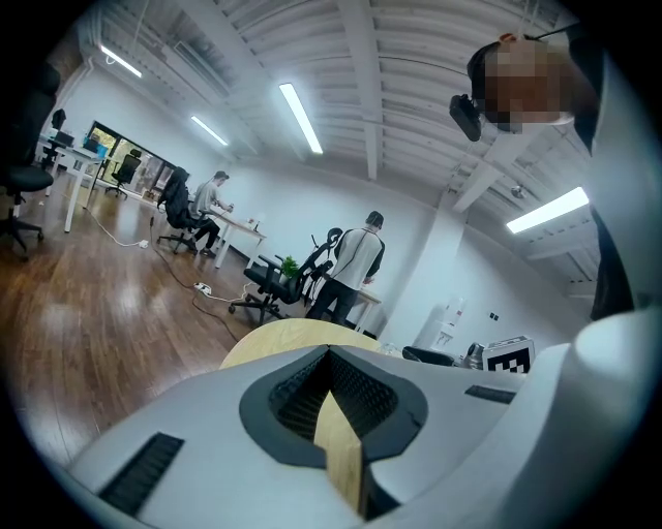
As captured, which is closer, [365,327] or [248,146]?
[365,327]

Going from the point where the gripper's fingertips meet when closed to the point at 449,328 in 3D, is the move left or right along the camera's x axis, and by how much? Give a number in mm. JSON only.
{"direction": "right", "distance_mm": 1720}

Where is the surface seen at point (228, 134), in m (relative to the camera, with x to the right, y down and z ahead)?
(-3.240, -4.011, 3.513)

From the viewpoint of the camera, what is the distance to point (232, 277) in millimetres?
2286

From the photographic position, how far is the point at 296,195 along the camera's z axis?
3.47 metres

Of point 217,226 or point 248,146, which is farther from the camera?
point 248,146

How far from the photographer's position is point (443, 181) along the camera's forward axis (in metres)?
2.30

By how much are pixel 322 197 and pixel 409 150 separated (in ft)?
6.35

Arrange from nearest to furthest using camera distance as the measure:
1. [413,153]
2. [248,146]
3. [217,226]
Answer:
1. [413,153]
2. [217,226]
3. [248,146]

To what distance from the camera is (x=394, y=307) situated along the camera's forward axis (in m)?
2.67

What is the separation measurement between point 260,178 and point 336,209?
260.4 cm

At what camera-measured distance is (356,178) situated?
9.955 feet

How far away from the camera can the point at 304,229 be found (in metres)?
3.30

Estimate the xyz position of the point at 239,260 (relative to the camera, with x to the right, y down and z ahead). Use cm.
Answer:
(-215.8, -6.5, 333.6)

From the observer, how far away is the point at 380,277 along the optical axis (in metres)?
2.79

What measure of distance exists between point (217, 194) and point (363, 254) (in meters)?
2.42

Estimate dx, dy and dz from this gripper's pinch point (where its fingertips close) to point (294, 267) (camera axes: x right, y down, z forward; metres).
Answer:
(-0.402, -0.018, 1.480)

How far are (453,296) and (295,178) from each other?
424.9 centimetres

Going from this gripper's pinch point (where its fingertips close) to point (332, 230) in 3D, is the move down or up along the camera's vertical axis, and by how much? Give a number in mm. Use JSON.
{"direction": "up", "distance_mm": 376}

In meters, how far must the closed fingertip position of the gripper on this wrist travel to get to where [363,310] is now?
2.91

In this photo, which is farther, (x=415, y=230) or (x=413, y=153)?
(x=415, y=230)

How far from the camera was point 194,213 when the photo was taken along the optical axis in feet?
6.32

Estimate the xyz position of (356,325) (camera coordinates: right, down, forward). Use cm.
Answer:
(44.3, 116.7, 280.2)

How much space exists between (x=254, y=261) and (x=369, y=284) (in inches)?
106.91

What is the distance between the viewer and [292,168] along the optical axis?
3.61 metres

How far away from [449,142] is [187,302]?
3611 mm

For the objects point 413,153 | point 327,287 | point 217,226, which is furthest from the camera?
point 217,226
